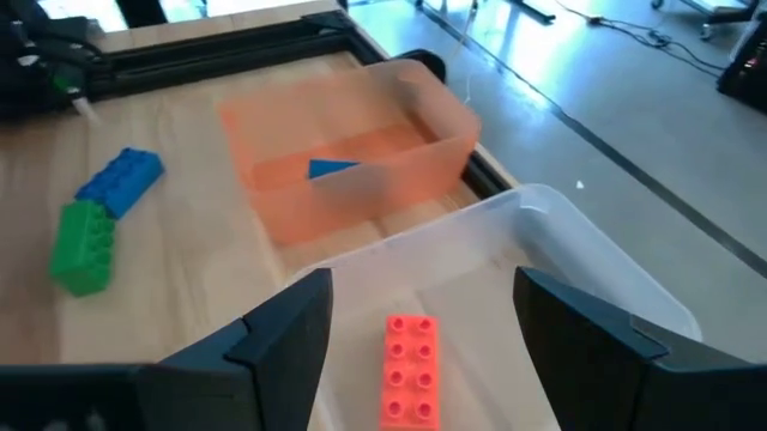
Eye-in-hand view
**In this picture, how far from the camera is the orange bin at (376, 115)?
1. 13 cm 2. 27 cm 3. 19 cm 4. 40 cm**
4

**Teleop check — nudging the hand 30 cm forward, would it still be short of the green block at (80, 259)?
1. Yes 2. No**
2

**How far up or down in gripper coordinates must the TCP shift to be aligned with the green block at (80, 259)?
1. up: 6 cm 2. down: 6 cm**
2

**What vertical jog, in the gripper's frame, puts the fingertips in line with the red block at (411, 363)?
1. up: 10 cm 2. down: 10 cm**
2

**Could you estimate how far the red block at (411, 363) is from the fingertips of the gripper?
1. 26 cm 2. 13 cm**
2

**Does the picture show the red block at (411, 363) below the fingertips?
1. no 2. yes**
2

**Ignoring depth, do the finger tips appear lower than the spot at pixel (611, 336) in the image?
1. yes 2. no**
2

